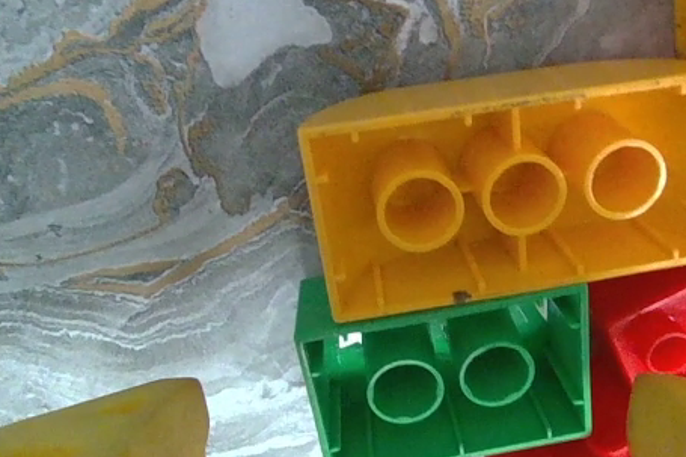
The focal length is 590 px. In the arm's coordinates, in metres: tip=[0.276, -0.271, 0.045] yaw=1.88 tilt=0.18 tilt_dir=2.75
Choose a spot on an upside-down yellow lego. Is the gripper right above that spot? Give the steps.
Upside-down yellow lego: at (520, 187)
Going straight down, the gripper lands at: (409, 380)
Offset right in the image: about 0.019 m
Offset up in the image: about 0.033 m
Image right, in the arm's axes = (cos(yaw), sin(yaw)) = (cos(1.88), sin(1.88)) = (-0.304, 0.953)
Image up, in the arm's axes = (-sin(yaw), cos(yaw)) = (-0.953, -0.304)
Move = offset right * image right + offset up * image up = 0.019 * (-0.304, 0.953) + 0.033 * (-0.953, -0.304) = (-0.037, 0.008) m
Goal = tip + move = (0.276, -0.271) + (-0.037, 0.008) = (0.239, -0.263) m
Length of the move = sqrt((-0.037)^2 + 0.008^2) = 0.038 m
Lined up (within 0.02 m)? 0.038 >= 0.02, so no
